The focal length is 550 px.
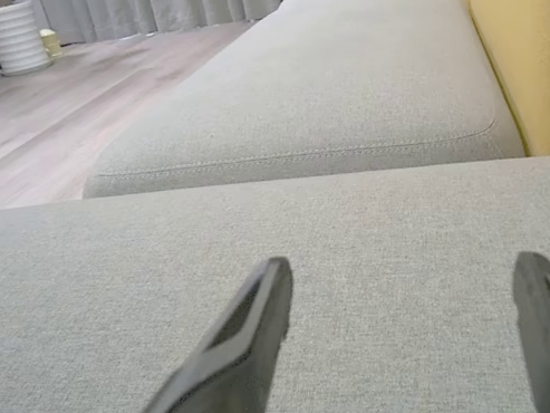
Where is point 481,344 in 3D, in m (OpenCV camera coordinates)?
(0.098, 0.066, 0.248)

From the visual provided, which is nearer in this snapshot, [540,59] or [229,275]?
[229,275]

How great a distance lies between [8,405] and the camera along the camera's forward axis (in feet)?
0.995

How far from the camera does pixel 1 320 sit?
1.236 ft

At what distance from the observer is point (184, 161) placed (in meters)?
0.704

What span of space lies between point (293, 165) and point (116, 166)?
0.757ft

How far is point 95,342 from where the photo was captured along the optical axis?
0.329 meters

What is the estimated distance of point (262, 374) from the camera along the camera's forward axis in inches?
3.50

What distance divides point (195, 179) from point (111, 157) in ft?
0.433

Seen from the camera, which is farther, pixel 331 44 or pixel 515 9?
pixel 331 44

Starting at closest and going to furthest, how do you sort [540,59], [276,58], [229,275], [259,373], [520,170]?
[259,373] → [229,275] → [520,170] → [540,59] → [276,58]

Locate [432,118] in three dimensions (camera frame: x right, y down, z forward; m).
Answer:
(0.186, -0.105, 0.637)

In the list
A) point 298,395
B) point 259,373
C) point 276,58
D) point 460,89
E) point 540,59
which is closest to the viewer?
point 259,373

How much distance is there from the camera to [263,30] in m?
1.275

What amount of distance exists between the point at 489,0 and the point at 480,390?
3.052ft

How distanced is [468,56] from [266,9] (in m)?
3.189

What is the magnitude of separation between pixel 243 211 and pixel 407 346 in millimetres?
213

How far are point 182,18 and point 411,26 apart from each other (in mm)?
3279

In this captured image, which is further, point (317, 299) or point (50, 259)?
point (50, 259)

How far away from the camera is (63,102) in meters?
2.685

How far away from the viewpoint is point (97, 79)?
9.893 feet

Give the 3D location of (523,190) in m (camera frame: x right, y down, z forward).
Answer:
(0.180, -0.013, 0.375)

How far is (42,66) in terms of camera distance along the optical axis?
362.3cm
